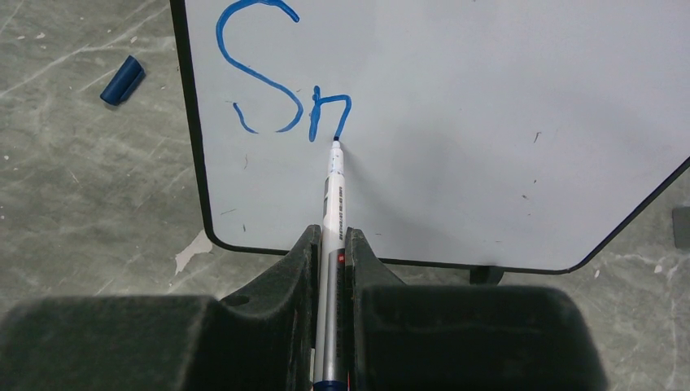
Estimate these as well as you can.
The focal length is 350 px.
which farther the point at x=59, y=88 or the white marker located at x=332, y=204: the point at x=59, y=88
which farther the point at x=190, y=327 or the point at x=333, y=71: the point at x=333, y=71
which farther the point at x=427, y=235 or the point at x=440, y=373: the point at x=427, y=235
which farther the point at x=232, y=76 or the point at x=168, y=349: the point at x=232, y=76
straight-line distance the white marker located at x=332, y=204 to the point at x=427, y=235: 12.4 cm
